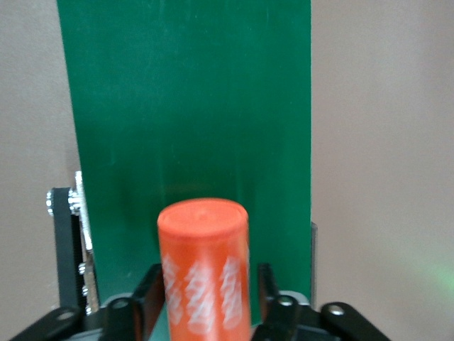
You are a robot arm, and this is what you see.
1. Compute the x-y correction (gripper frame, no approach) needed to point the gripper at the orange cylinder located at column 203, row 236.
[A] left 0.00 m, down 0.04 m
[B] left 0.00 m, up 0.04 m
[B] left 0.00 m, up 0.04 m
